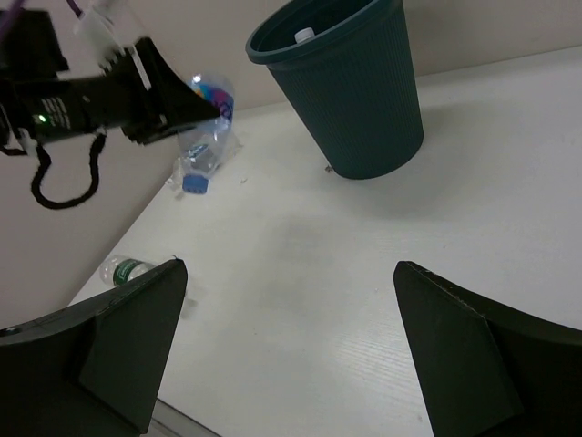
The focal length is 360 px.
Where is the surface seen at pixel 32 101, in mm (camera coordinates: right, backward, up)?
(-230, -313, 104)

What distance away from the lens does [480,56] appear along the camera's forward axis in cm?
64.1

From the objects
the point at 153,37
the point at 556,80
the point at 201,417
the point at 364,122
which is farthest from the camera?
the point at 153,37

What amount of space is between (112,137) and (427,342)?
89.9 cm

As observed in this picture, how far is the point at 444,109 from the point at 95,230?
0.776 metres

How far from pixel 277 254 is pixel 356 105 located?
24.8cm

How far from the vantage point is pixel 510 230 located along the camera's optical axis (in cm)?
41.0

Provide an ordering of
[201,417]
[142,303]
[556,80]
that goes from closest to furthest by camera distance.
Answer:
[142,303]
[201,417]
[556,80]

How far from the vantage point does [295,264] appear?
20.80 inches

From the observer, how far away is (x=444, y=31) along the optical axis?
63.2 centimetres

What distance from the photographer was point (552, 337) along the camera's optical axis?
68 mm

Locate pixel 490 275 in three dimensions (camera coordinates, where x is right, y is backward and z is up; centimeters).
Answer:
(21.6, -38.7, -6.1)

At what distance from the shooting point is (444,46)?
2.138ft

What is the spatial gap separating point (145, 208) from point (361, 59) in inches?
25.56

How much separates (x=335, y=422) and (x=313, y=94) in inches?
15.30

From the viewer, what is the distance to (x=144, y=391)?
0.110 meters

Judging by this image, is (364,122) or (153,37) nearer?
(364,122)

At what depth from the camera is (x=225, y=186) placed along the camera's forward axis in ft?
2.538

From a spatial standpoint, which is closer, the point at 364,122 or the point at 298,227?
the point at 364,122

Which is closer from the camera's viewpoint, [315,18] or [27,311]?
[315,18]

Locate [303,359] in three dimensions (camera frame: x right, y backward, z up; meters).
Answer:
(0.015, -0.420, -0.165)

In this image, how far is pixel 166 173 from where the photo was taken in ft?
3.182

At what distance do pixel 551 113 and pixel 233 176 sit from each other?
0.570 metres
